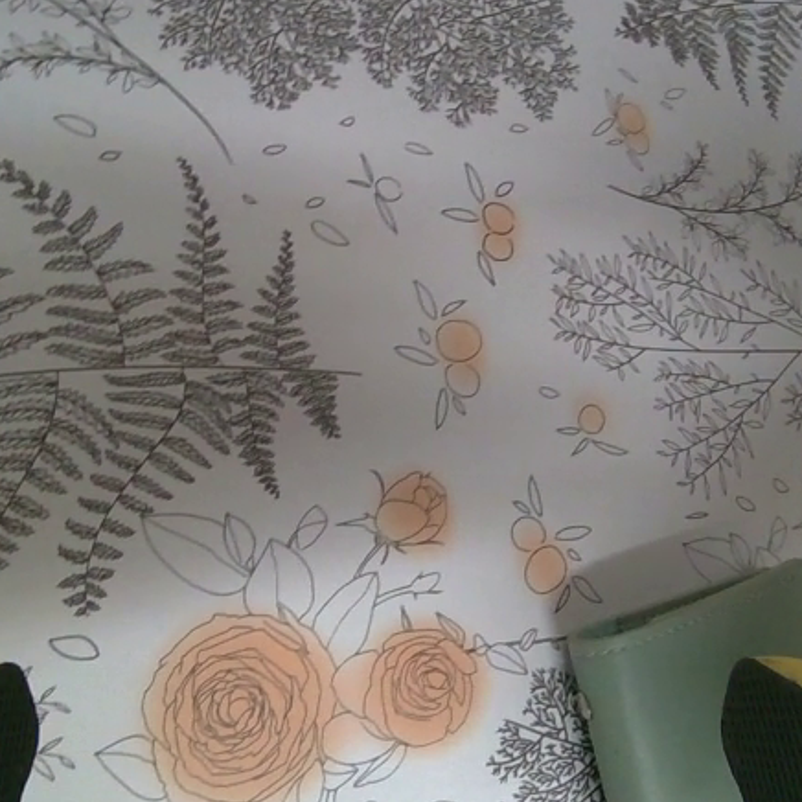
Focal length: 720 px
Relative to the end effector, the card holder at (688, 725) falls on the right.
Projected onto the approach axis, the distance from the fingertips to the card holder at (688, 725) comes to 1.9 in.
